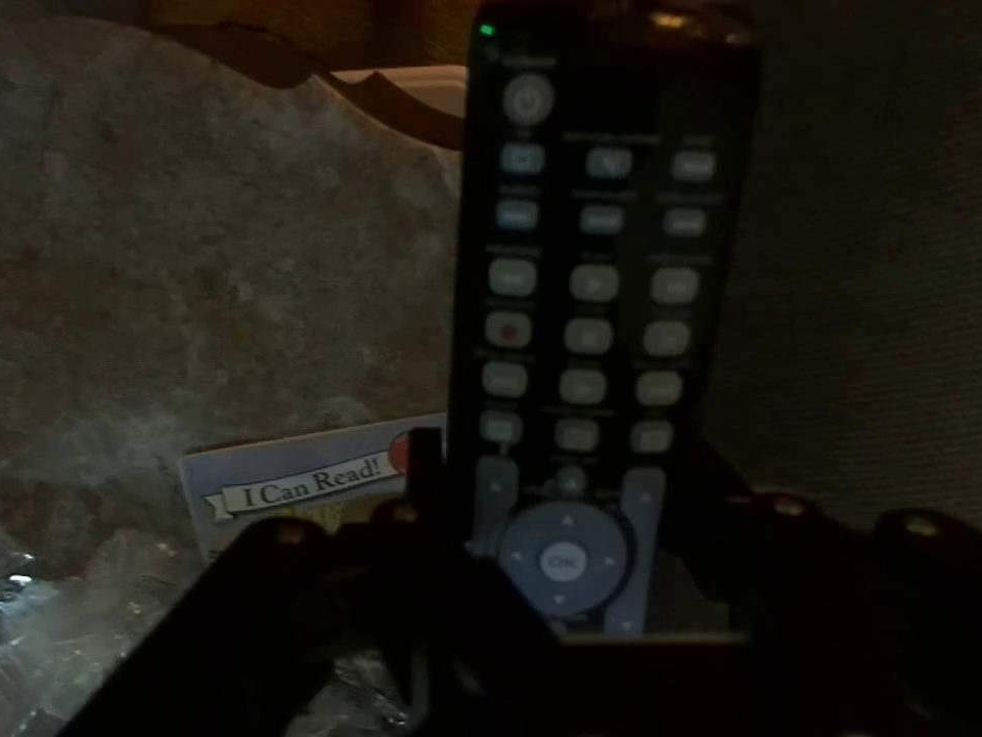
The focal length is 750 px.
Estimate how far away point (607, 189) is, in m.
0.13
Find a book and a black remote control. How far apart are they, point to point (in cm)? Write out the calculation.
Book: at (319, 477), depth: about 38.6 cm
Black remote control: at (611, 98), depth: about 12.4 cm
Offset in the image plane: about 12.9 cm
Depth offset = 38.6 - 12.4 = 26.2 cm
Distance = sqrt(offset in the image plane^2 + depth offset^2) = sqrt(12.9^2 + 26.2^2) = 29.2 cm
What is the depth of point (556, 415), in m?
0.14
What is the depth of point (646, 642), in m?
0.10
